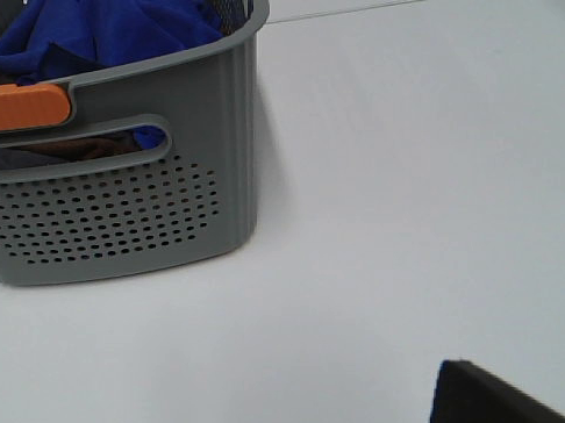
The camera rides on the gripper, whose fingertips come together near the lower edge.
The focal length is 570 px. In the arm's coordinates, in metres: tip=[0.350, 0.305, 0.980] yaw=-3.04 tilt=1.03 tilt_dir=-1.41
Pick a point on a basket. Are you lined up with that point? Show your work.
Basket: pixel (114, 209)
Spot straight below the gripper: below the picture
Gap right in the picture ≈ -0.076 m
Gap up in the picture ≈ 0.219 m
Picture right, in the arm's axes = (cos(yaw), sin(yaw)) = (cos(-3.04), sin(-3.04)) = (-0.995, -0.101)
Picture up, in the arm's axes = (-sin(yaw), cos(yaw)) = (0.101, -0.995)
Move = gap right * picture right + gap up * picture up = -0.076 * (-0.995, -0.101) + 0.219 * (0.101, -0.995) = (0.098, -0.210) m
New position = tip + move = (0.350, 0.305) + (0.098, -0.210) = (0.448, 0.095) m
Distance to move = sqrt(0.098^2 + (-0.210)^2) = 0.232 m
Lined up (within 0.02 m)? 0.232 >= 0.02, so no
